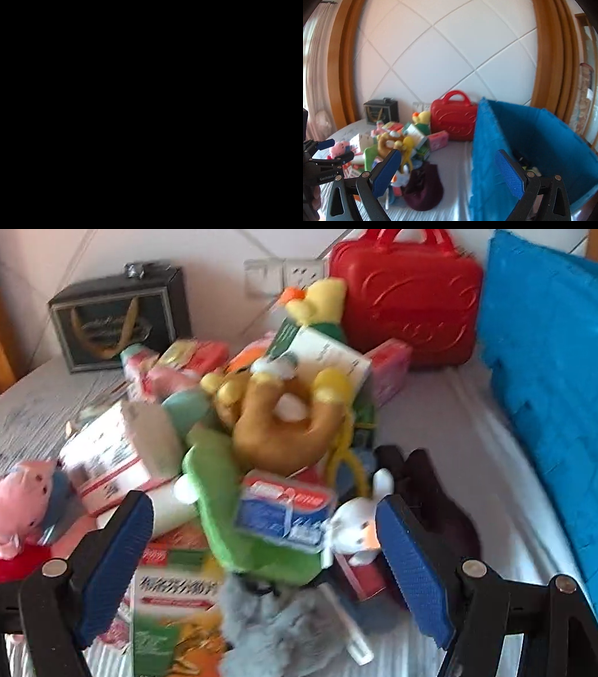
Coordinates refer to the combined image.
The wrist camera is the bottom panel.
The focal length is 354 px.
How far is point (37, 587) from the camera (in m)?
0.062
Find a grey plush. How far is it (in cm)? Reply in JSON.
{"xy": [280, 640], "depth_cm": 23.7}
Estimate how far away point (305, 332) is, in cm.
46.9
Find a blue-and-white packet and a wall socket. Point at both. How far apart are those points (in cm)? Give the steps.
Blue-and-white packet: at (282, 513), depth ≈ 29.3 cm
Wall socket: at (282, 275), depth ≈ 67.9 cm
Difference across the image ≈ 35.3 cm
Depth difference = 67.9 - 29.3 = 38.6 cm
Straight-line distance = √(difference across the image² + depth difference²) = √(35.3² + 38.6²) = 52.3 cm
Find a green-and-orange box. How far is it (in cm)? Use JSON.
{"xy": [176, 635], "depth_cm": 24.9}
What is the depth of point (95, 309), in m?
0.611
